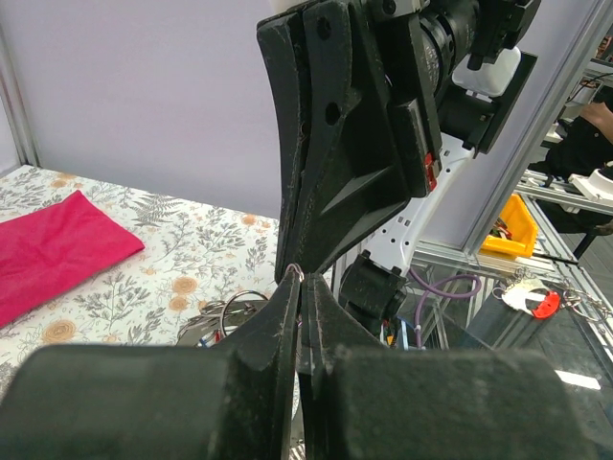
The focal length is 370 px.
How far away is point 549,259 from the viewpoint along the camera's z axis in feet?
2.953

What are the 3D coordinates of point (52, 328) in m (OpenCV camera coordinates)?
(-0.355, 0.129, 0.509)

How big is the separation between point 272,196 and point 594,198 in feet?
3.426

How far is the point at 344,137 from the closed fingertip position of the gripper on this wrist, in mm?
69

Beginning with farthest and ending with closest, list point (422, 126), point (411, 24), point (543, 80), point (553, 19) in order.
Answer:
1. point (543, 80)
2. point (553, 19)
3. point (422, 126)
4. point (411, 24)

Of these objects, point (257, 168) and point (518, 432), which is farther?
point (257, 168)

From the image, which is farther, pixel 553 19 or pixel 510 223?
pixel 510 223

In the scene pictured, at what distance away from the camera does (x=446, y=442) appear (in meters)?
0.029

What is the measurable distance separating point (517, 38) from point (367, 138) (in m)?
0.167

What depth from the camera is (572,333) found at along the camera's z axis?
27.47 inches

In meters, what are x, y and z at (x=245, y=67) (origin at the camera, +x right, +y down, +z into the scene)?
(-0.118, -0.313, 0.694)

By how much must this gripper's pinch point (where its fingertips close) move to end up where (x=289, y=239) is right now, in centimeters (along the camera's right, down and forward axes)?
(-0.5, -1.7, 1.9)

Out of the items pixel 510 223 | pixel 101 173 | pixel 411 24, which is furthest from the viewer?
pixel 510 223

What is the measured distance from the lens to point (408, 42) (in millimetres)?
156

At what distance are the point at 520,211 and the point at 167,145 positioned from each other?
84.6 centimetres

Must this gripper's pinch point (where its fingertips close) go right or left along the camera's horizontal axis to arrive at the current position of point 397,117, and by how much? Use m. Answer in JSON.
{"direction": "right", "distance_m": 0.043}

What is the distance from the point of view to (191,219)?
2.494 feet

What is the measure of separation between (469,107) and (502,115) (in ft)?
0.128

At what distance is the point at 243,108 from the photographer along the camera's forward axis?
29.13 inches

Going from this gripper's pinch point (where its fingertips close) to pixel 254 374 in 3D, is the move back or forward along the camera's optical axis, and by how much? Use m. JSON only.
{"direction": "back", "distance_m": 0.108}

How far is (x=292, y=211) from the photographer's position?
0.169m

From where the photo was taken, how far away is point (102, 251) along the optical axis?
0.619 m

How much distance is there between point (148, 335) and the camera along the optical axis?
528mm

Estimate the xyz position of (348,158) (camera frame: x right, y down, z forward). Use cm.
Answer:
(1.8, -3.6, 17.5)

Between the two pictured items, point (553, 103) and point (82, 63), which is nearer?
point (553, 103)

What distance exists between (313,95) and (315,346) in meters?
0.117

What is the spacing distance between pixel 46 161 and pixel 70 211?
27.3 centimetres
